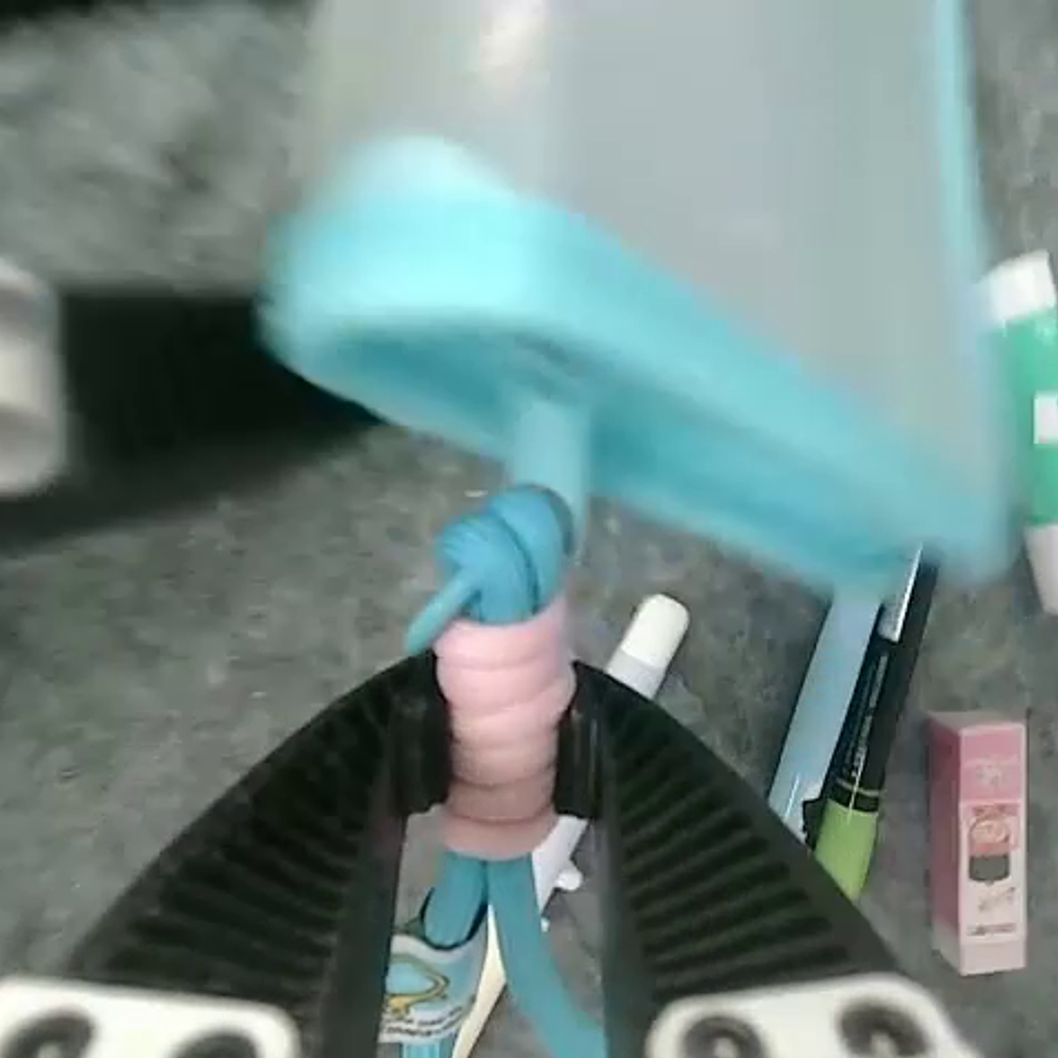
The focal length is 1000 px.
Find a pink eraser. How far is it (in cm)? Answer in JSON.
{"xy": [977, 748], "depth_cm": 22.7}
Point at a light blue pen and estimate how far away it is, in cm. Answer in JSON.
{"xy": [848, 626], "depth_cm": 22.8}
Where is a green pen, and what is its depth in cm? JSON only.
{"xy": [843, 852], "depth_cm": 22.8}
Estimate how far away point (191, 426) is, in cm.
10.4
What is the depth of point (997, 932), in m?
0.23
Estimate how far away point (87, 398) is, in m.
0.10
